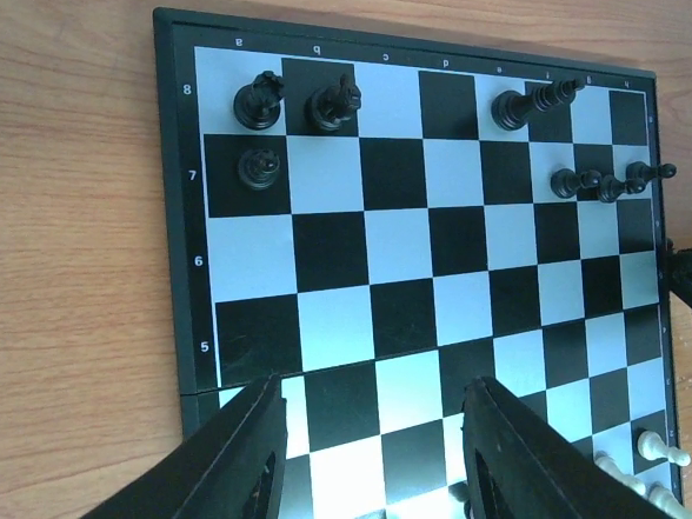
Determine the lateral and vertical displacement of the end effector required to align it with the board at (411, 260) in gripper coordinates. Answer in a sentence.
Aligning the claw with the board at (411, 260) in the gripper's frame takes 1.6 centimeters to the right and 2.4 centimeters down.
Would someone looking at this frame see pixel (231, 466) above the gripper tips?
No.
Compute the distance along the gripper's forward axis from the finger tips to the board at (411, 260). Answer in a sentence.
Counting only the direction the gripper points, the board at (411, 260) is ahead of the jaw tips by 11.1 centimeters.
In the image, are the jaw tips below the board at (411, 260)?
Yes.
